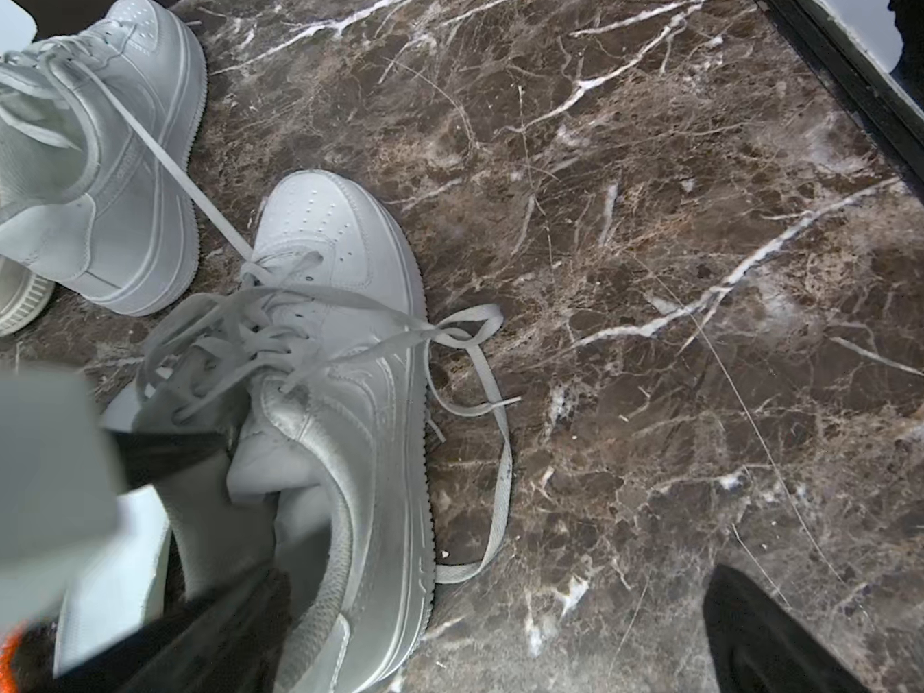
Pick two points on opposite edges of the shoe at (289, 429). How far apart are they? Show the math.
Actual size ≈ 19.2 cm
Endpoints: (163, 320), (463, 579)
Size in the image = sqrt((463 - 163)^2 + (579 - 320)^2) = 396 px
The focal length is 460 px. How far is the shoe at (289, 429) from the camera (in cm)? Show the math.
Depth = focal length * actual size / size in the image = 460 * 19.2 / 396 = 22.3 cm
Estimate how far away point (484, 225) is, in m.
0.314
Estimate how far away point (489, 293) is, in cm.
29.9
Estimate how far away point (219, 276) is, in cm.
35.4
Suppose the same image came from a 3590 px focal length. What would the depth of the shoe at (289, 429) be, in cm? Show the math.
Depth = focal length * actual size / size in the image = 3590 * 19.2 / 396 = 174.1 cm
